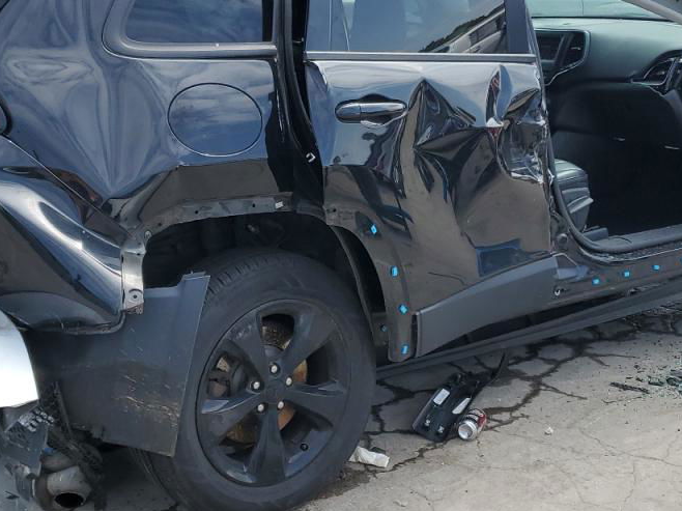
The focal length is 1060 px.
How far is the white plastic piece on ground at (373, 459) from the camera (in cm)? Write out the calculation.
Opposite edges: (352, 453), (392, 465)
Physical span ≈ 14.9 cm
Span in pixels = √((392 - 352)² + (465 - 453)²) = 42 px
Depth = focal length · physical span / span in pixels = 1060 · 14.9 / 42 = 376.0 cm
